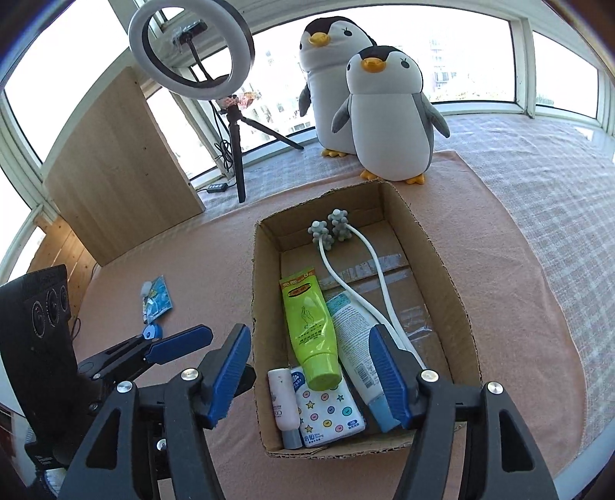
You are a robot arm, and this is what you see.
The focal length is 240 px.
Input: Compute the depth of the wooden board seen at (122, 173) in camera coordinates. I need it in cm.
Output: about 41.0 cm
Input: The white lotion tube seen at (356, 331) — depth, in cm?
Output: about 19.9 cm
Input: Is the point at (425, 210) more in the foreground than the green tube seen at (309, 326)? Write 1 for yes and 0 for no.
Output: 0
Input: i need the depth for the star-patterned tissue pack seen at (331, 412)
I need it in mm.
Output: about 167 mm
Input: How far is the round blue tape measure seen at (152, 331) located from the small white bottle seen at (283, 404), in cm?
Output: about 28.5 cm
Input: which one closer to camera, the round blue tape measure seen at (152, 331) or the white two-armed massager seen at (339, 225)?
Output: the white two-armed massager
